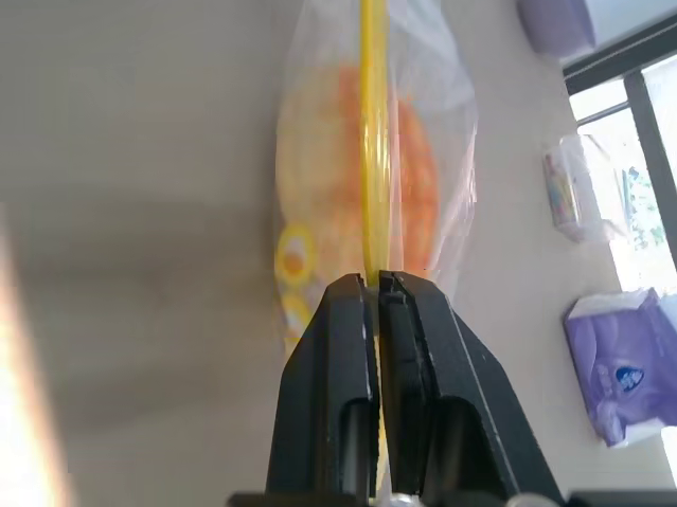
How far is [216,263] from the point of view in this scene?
0.142 meters

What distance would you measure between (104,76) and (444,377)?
13.3 cm

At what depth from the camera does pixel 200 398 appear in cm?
12.6

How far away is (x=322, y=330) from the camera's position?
73 mm

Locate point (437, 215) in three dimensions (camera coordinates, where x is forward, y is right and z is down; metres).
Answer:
(0.161, 0.038, -0.015)

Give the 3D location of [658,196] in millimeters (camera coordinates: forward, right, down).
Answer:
(716, 548, -98)

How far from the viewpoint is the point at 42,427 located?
0.098 m

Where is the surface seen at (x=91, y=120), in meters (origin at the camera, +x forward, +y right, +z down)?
(0.123, -0.074, -0.040)

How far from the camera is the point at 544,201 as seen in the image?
415 mm

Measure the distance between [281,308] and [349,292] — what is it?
0.078m

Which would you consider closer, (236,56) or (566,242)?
(236,56)

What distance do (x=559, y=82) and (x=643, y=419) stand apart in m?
0.447

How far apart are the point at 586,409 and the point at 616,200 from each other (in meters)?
0.240

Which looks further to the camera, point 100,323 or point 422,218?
point 422,218

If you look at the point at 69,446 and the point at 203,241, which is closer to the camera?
the point at 69,446

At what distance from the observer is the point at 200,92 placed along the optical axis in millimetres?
154

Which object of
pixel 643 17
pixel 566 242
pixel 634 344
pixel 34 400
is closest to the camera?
pixel 34 400

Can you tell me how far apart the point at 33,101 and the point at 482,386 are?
13.2cm

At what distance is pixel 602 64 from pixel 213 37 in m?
0.792

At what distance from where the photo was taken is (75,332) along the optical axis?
4.24 inches

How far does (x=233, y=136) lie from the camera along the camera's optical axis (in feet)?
0.525

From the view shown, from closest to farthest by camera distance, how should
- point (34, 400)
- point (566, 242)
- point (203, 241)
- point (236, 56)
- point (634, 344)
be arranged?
point (34, 400) → point (203, 241) → point (236, 56) → point (634, 344) → point (566, 242)

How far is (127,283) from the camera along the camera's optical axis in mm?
120
